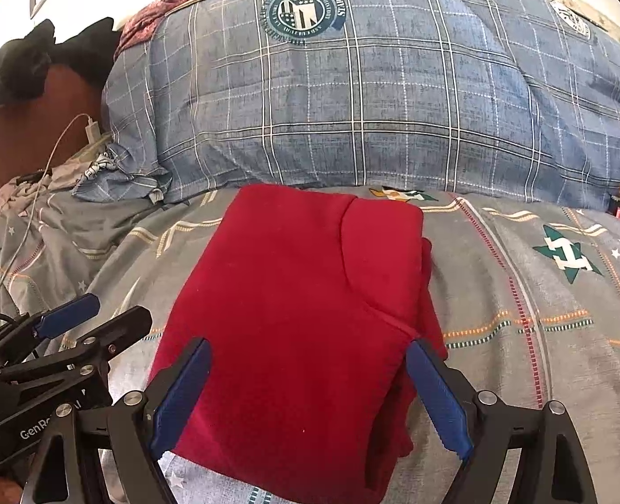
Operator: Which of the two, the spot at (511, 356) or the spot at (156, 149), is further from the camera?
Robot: the spot at (156, 149)
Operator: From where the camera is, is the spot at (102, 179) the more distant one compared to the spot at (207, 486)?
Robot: yes
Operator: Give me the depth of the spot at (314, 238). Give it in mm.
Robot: 207 mm
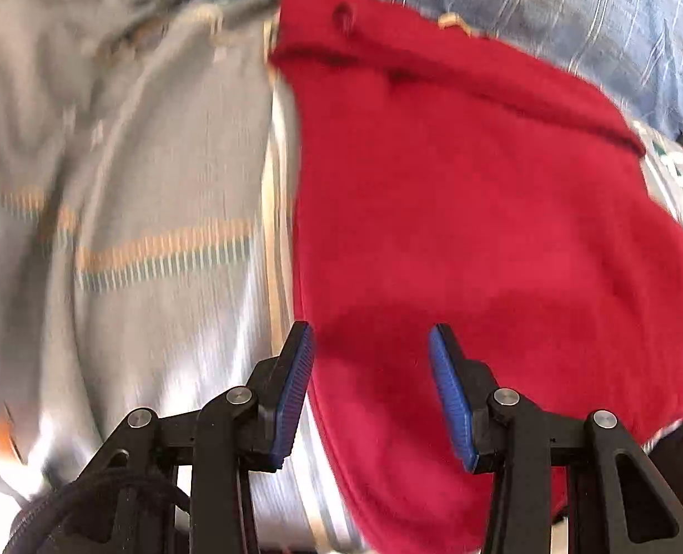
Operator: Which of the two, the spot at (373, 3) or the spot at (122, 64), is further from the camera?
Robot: the spot at (373, 3)
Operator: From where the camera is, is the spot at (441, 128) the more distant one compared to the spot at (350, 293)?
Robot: yes
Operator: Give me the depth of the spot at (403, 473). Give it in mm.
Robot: 123 mm
